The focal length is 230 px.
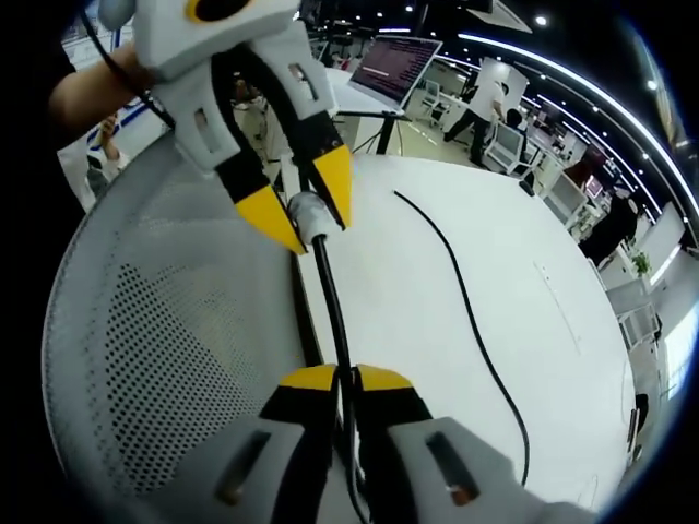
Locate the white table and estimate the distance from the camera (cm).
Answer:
(524,251), 48.5 cm

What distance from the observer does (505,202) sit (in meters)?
0.638

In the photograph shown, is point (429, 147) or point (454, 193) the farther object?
point (429, 147)

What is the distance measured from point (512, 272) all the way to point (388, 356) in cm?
36.4

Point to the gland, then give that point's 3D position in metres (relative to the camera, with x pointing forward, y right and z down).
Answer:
(308, 215), at (0.117, -0.021, -0.025)

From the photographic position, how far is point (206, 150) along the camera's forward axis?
83mm

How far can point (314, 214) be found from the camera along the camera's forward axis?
4.60 inches

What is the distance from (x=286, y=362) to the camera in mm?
245

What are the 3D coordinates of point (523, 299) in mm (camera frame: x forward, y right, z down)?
(378, 366, 75)

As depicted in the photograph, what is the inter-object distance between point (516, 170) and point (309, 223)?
3066 millimetres

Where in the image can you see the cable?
[331,295]

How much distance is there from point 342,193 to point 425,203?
16.96 inches

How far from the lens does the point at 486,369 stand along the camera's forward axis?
27.6cm

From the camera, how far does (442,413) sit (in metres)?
0.230

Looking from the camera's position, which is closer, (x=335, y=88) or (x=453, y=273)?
(x=453, y=273)

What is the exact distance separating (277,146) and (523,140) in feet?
8.344

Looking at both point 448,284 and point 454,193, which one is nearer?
point 448,284

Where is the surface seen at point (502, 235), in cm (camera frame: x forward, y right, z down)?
(50.2, 40.0, -7.5)

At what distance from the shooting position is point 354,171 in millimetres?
524

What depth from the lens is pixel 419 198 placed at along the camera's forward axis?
20.04 inches
